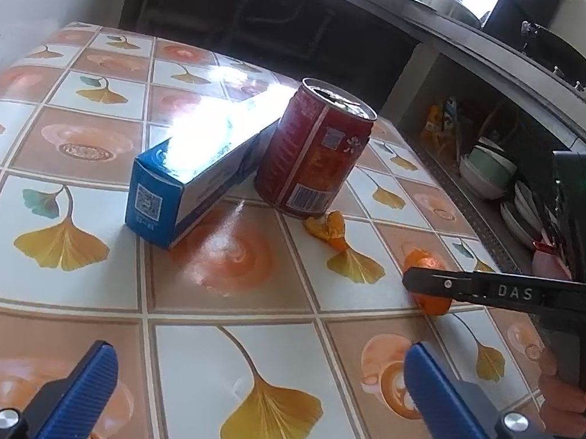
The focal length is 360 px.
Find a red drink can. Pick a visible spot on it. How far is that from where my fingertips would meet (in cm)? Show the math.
Where the fingertips would meet: at (256, 341), depth ≈ 13.1 cm
Red drink can: at (318, 141), depth ≈ 22.1 cm
Forward = object depth - fingertip depth = 22.1 - 13.1 = 9.0 cm
Right of the fingertips ≈ 4.1 cm
Down from the fingertips ≈ -10.5 cm
Total distance = sqrt(forward^2 + right^2 + down^2) = sqrt(9.0^2 + 4.1^2 + (-10.5)^2) = 14.4 cm
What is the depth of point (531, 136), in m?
1.004
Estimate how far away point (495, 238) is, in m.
0.741
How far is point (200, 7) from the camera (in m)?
1.212
